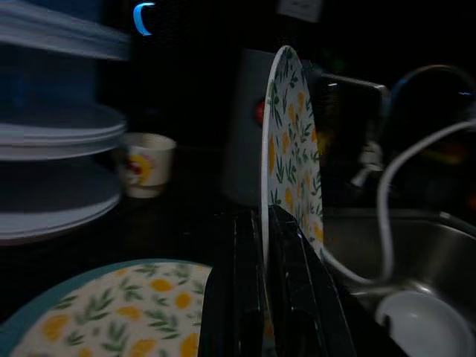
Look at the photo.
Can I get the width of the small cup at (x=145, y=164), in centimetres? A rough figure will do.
6 centimetres

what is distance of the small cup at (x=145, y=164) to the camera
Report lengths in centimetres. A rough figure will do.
42 centimetres

